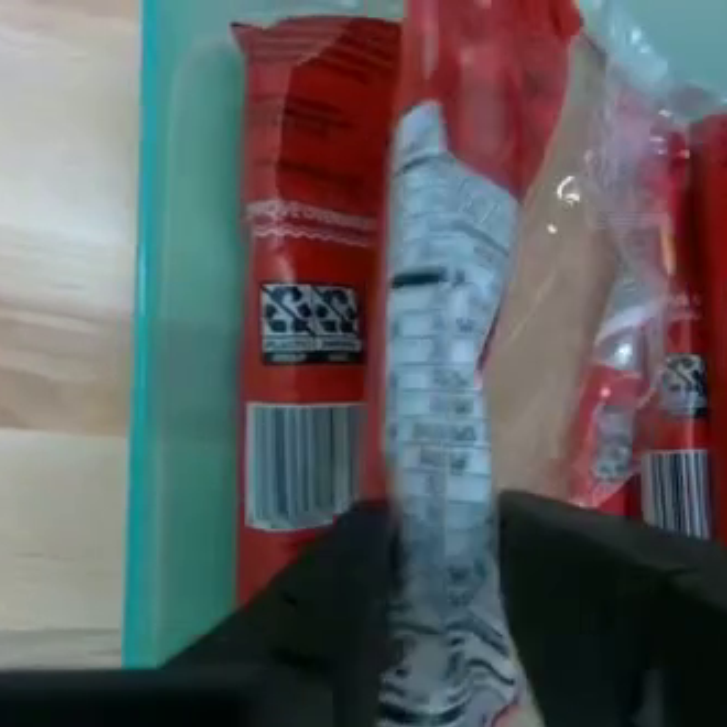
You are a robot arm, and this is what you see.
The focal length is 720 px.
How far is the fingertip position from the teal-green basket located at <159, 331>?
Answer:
Approximately 3.6 in.
